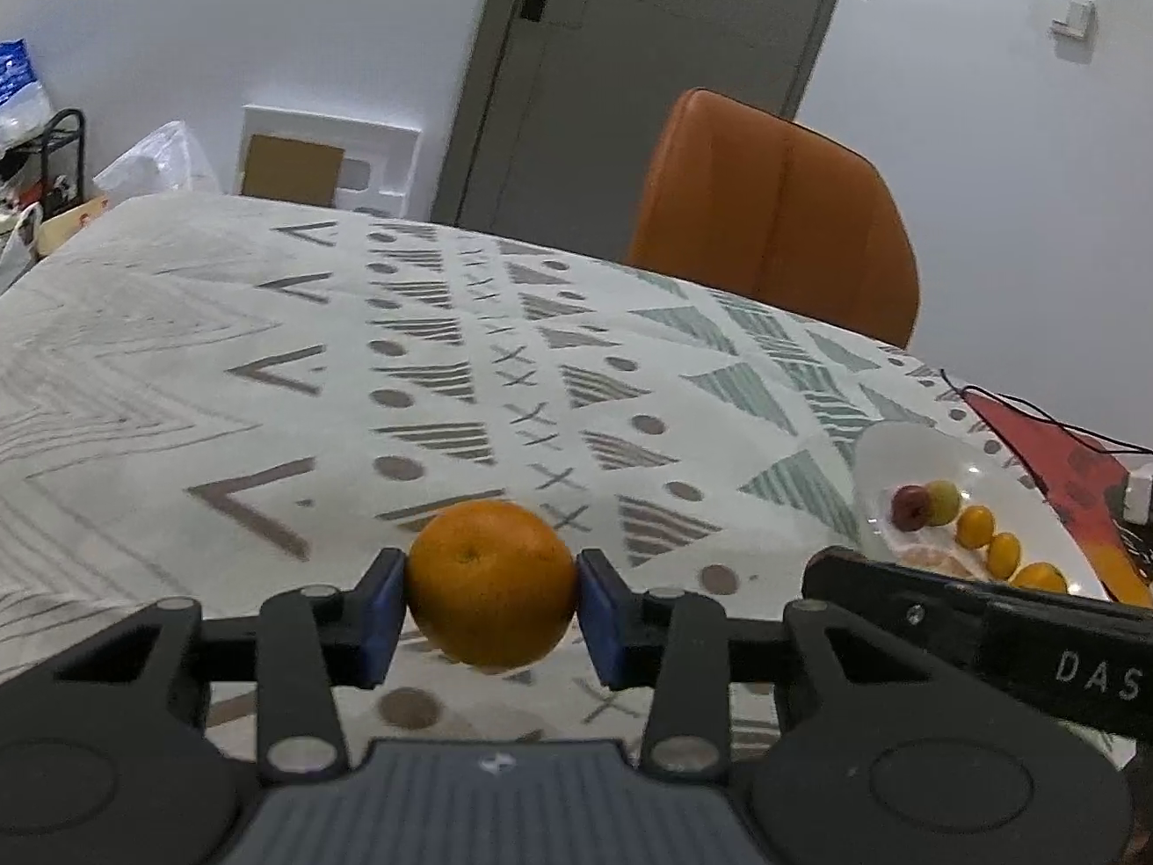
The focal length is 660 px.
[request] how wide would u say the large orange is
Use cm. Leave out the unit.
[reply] 3.6
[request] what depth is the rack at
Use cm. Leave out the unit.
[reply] 132.5
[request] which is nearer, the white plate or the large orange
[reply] large orange
